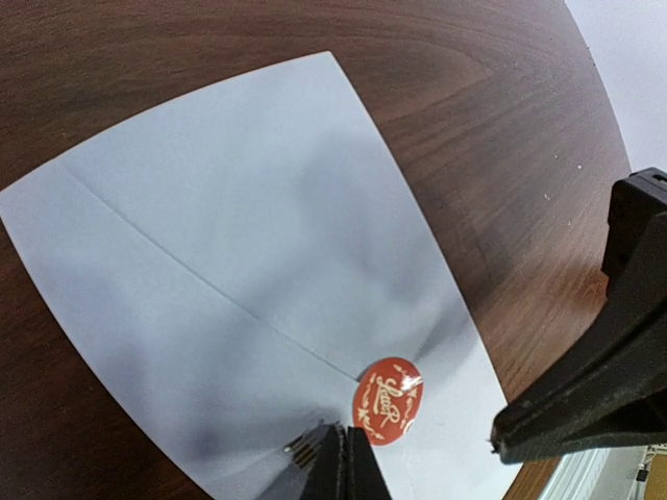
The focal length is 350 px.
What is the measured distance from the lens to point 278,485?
85 mm

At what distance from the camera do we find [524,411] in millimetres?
69

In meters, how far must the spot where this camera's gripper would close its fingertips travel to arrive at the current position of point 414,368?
0.037

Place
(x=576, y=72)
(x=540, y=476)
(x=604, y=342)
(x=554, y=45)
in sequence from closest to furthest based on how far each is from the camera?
(x=604, y=342) → (x=540, y=476) → (x=554, y=45) → (x=576, y=72)

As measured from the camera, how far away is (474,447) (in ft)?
0.439

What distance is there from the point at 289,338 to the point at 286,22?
0.104 metres

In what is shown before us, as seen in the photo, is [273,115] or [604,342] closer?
[604,342]

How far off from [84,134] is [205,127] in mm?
33

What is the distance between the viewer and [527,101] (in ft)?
0.659

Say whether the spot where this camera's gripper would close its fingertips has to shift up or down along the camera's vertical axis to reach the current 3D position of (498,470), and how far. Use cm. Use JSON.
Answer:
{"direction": "down", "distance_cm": 5.4}

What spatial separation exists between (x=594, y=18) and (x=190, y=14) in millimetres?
689

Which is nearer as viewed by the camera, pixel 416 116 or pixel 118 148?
pixel 118 148

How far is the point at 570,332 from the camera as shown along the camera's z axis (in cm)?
20.4

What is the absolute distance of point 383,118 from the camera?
12.0 centimetres

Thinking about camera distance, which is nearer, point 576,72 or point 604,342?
point 604,342

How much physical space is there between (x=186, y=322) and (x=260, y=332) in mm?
20

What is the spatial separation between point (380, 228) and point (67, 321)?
0.308 ft

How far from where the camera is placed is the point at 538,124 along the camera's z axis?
205mm

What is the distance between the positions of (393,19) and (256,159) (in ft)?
0.335

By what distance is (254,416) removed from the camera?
0.084 m

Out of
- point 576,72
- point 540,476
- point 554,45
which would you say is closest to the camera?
point 540,476

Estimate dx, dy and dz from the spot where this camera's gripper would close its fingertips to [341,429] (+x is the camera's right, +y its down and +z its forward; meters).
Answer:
(-0.001, -0.003, 0.003)

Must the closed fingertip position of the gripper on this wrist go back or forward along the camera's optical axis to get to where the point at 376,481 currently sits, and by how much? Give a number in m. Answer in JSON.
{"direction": "back", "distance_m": 0.028}

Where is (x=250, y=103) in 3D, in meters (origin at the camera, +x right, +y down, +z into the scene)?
(-0.026, -0.045, 0.092)

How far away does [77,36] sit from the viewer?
6.4cm

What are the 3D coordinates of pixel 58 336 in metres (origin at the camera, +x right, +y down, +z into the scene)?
(-0.065, 0.017, 0.061)

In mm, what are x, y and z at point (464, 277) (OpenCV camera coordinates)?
(50, 7, 137)
